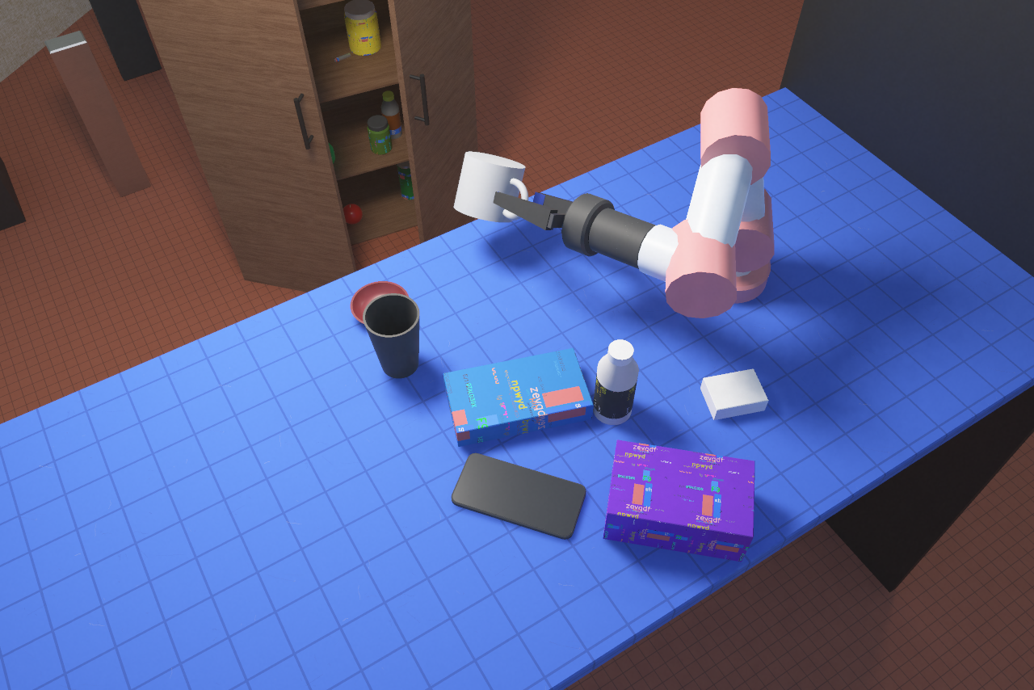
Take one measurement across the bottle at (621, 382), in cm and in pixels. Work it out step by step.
True span ≈ 4.9 cm
Edges: (596, 378), (636, 385)
Span in pixels = √((636 − 596)² + (385 − 378)²) = 41 px
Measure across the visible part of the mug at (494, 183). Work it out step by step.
True span ≈ 8.6 cm
Edges: (487, 219), (500, 157)
Span in pixels = √((500 − 487)² + (219 − 157)²) = 63 px
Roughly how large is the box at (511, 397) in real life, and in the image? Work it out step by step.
True span ≈ 17.7 cm
Edges: (450, 410), (585, 382)
Span in pixels = √((585 − 450)² + (410 − 382)²) = 138 px
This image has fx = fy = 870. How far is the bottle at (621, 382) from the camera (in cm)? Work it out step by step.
Depth = focal length × true span / span in pixels = 870 × 4.9 / 41 = 104.0 cm
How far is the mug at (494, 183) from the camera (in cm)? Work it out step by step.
Depth = focal length × true span / span in pixels = 870 × 8.6 / 63 = 118.8 cm
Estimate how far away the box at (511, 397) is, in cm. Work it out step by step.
Depth = focal length × true span / span in pixels = 870 × 17.7 / 138 = 111.6 cm
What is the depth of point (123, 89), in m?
3.052
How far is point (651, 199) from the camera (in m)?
1.376
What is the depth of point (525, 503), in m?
1.046
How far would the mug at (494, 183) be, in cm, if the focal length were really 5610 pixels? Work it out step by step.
Depth = focal length × true span / span in pixels = 5610 × 8.6 / 63 = 765.8 cm
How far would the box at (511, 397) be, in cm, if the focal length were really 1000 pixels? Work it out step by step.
Depth = focal length × true span / span in pixels = 1000 × 17.7 / 138 = 128.3 cm
